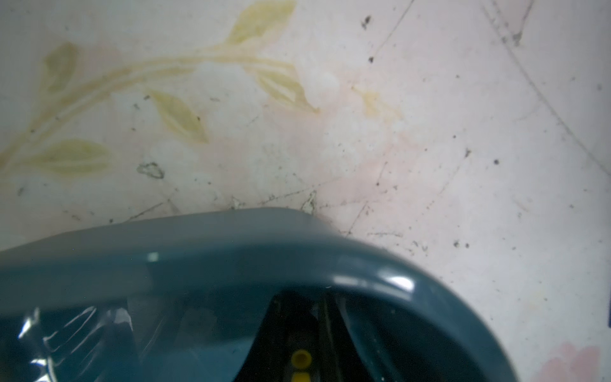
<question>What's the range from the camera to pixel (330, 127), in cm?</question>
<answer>Looks like 9.3 cm.</answer>
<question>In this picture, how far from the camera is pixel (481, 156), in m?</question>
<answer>It's about 0.104 m away.</answer>
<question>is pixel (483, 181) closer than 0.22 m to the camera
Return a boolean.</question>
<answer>true</answer>
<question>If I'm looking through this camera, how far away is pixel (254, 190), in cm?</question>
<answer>Maybe 9.3 cm.</answer>
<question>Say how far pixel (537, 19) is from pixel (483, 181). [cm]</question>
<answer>Close to 7.1 cm.</answer>
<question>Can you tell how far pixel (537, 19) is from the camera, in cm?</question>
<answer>Around 9.8 cm.</answer>
